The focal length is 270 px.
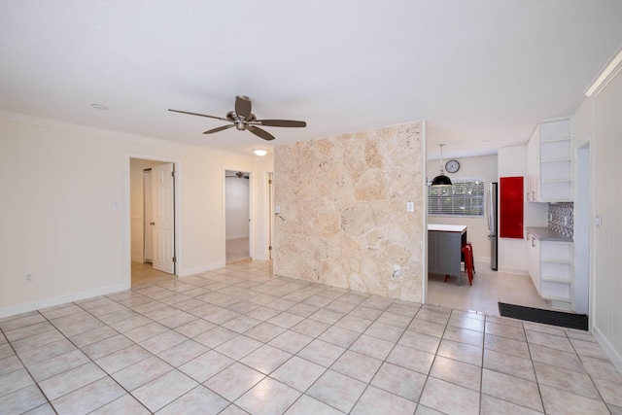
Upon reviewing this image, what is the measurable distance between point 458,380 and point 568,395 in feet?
2.32

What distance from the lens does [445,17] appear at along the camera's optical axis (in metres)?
1.61

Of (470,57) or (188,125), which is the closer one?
(470,57)

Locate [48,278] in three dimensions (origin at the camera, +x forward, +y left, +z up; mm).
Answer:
(3619, 3486, -941)

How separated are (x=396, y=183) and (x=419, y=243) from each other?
2.88ft

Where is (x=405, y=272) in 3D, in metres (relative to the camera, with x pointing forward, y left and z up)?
(3.78, -1.31, -0.90)

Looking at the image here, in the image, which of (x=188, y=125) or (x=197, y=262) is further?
(x=197, y=262)

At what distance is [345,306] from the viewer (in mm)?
3590

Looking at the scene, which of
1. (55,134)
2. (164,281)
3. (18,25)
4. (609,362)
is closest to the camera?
(18,25)

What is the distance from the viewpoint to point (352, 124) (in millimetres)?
3818

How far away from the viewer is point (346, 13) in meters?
1.59

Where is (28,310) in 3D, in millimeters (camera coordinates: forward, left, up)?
(3453, 3572, -1303)

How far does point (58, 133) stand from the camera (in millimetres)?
3680

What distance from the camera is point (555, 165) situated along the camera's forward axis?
3670mm

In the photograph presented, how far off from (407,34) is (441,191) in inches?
240

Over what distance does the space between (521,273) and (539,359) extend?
3.53 metres

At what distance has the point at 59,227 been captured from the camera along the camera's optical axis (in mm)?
3713

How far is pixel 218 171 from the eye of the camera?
564 cm

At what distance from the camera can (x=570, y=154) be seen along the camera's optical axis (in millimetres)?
3539

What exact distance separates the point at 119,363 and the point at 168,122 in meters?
2.84

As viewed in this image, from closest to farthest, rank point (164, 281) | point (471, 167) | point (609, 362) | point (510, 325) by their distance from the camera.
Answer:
point (609, 362) < point (510, 325) < point (164, 281) < point (471, 167)

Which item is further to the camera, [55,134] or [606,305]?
[55,134]

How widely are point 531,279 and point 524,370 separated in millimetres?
3367
